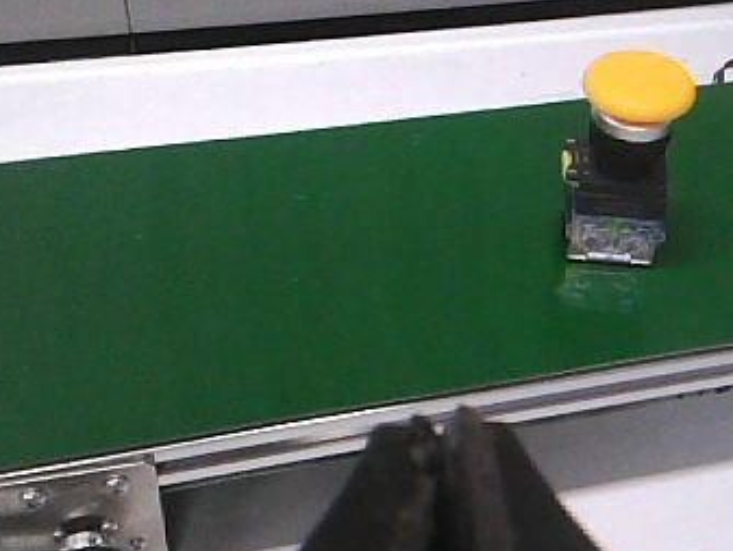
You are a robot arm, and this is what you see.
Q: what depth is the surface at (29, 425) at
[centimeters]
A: Around 34.4 centimeters.
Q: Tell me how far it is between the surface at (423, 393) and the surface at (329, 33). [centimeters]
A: roughly 33.8 centimeters
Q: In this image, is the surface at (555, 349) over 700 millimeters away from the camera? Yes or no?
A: No
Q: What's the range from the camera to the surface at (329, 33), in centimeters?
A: The depth is 63.5 centimeters.
